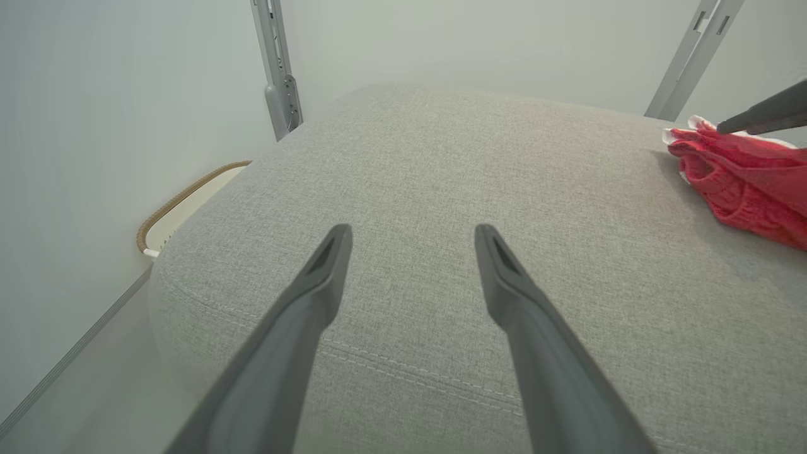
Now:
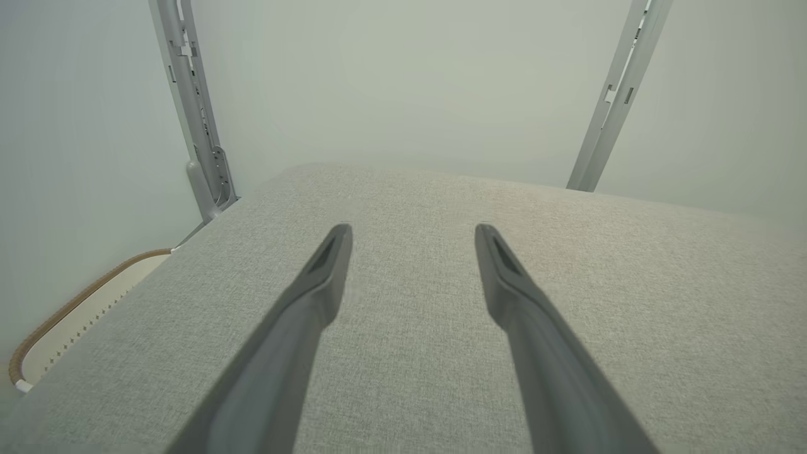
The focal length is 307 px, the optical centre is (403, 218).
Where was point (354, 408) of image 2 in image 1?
[447, 245]
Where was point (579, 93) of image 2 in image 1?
[668, 19]
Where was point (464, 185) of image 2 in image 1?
[538, 101]
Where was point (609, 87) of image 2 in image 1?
[702, 14]
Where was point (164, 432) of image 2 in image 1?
[298, 247]
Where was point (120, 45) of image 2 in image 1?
out of view
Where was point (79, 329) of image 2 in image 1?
[184, 219]
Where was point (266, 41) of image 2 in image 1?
out of view
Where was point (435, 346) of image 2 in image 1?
[515, 211]
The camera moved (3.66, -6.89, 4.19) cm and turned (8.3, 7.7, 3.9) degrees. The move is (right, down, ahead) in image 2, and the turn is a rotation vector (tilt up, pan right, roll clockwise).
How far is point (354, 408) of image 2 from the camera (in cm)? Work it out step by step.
In image 1: (447, 245)
Lens distortion: small
Without the rotation = (447, 245) rotated by (-8.3, -7.7, -3.9) degrees = (409, 288)
Shift in y = 288 − 408 = -120 px
Pixels from centre = 288 − 218 = 70 px
Depth = (focal length × move down − pixels from centre × move ahead) / shift = (307 × (-6.89) − 70 × 4.19) / (-120) = (-2115.23 − 293.3) / (-120) = -2408.53 / (-120) = 20.1 cm
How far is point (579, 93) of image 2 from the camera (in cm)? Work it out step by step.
In image 1: (668, 19)
Lens distortion: too large to triangulate
Depth by eye ≈ 67.0 cm
